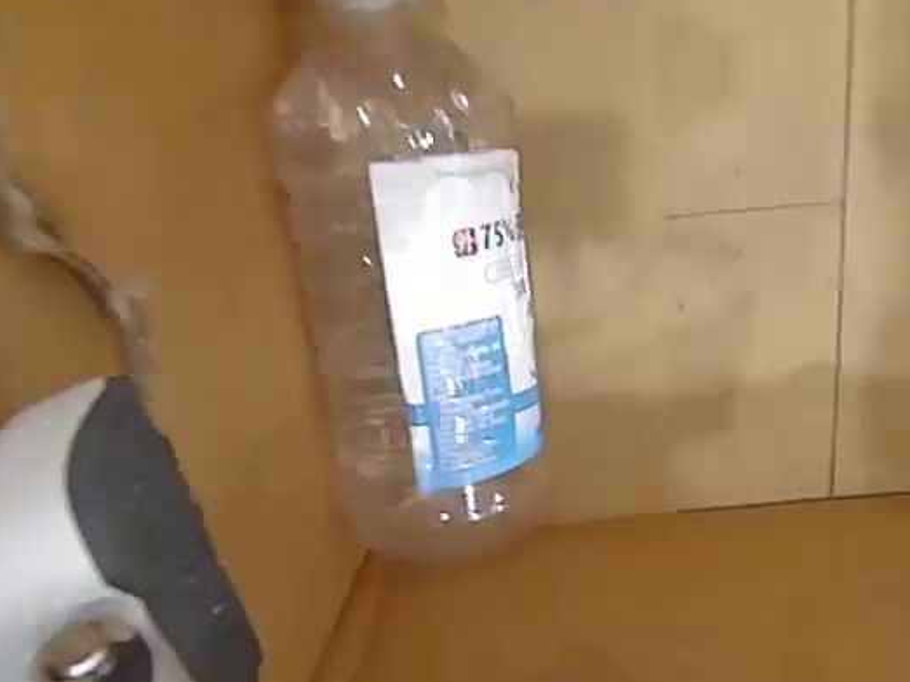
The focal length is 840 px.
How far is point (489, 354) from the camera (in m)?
0.24
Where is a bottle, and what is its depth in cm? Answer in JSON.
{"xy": [394, 143], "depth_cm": 22.1}
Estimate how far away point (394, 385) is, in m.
0.24
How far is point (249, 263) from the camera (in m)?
0.21
